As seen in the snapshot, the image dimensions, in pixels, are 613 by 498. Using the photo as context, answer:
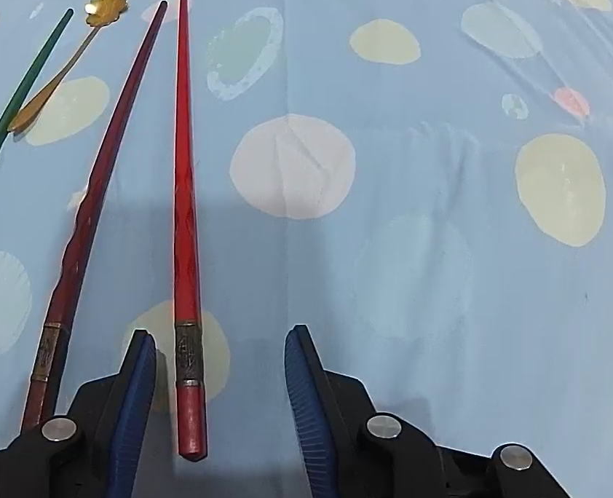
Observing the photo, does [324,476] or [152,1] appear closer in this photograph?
[324,476]

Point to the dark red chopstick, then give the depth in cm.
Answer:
[102, 186], 15.8 cm

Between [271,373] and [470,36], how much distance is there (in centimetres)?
18.7

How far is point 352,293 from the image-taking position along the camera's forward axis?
0.137 meters

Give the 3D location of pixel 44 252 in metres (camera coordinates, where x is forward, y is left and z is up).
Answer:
(0.146, 0.096, -0.002)

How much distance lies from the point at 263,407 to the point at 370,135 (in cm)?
10.6

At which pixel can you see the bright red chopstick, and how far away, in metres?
(183,208), 0.151 metres

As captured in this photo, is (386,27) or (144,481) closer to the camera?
(144,481)

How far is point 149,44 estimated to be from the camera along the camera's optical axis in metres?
0.206

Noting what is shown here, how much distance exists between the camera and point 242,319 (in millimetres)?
134

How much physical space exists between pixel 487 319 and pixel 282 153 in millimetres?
93

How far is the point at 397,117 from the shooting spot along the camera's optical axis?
0.174m

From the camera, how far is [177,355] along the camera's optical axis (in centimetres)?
12.6

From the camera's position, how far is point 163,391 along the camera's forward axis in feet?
0.400

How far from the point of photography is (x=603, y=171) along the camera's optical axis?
0.522 feet

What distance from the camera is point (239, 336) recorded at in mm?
131

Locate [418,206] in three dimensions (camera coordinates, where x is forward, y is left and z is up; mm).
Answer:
(153, -39, 14)

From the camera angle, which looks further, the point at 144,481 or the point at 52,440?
the point at 144,481

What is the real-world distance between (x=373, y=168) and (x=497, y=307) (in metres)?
0.066
